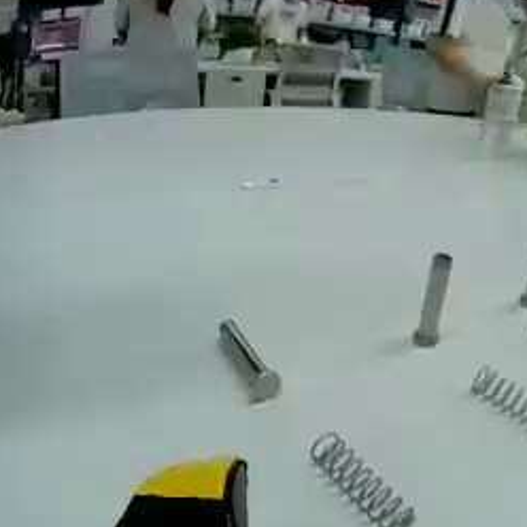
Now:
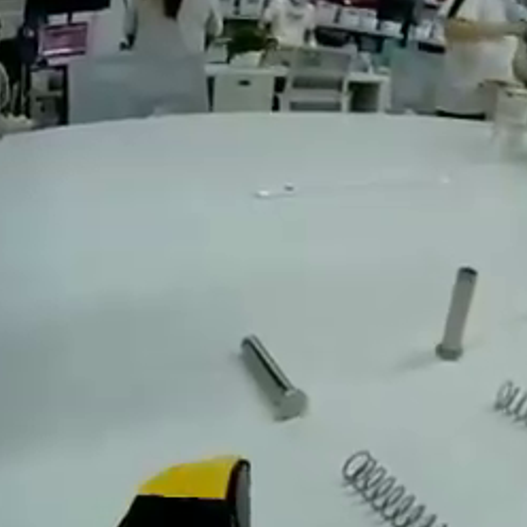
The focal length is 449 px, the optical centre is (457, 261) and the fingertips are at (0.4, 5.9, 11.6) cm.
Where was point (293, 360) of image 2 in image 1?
[268, 346]
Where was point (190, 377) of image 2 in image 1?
[170, 362]
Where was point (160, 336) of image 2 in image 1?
[143, 324]
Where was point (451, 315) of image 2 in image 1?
[428, 302]
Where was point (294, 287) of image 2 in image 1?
[275, 277]
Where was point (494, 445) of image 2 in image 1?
[469, 430]
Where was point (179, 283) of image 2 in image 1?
[163, 273]
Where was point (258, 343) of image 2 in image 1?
[234, 327]
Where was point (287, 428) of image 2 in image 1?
[261, 410]
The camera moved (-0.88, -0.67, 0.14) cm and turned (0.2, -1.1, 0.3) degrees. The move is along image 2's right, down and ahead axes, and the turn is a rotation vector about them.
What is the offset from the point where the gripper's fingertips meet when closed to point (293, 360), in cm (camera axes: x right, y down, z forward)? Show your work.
Match in image 1: (268, 346)
Lens distortion: too large to triangulate
Depth ≈ 24.0 cm
Right of the camera ≈ -9.4 cm
Down from the camera ≈ 5.6 cm
From the fingertips = (right, down, depth) − fingertips = (-9.4, 5.6, 24.0) − (0.4, 5.9, 11.6) = (-9.8, -0.3, 12.4) cm
Between the fingers? no
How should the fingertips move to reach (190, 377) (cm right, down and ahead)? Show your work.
Match in image 1: (170, 362)
Lens distortion: too large to triangulate
Depth ≈ 20.5 cm
Right of the camera ≈ -14.3 cm
Down from the camera ≈ 6.2 cm
From the fingertips = (right, down, depth) − fingertips = (-14.3, 6.2, 20.5) − (0.4, 5.9, 11.6) = (-14.7, 0.3, 8.9) cm
Between the fingers? no
